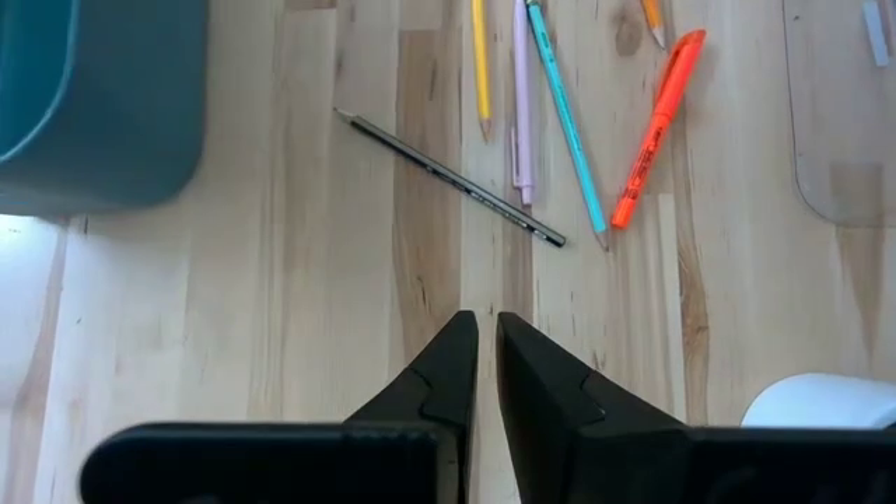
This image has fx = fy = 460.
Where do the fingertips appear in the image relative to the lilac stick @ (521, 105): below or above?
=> Below.
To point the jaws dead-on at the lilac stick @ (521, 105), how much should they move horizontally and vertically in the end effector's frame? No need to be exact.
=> Right by 3 cm, up by 5 cm.
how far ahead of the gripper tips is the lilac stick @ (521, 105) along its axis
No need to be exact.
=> Approx. 21 cm.
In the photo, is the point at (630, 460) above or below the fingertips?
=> Below.
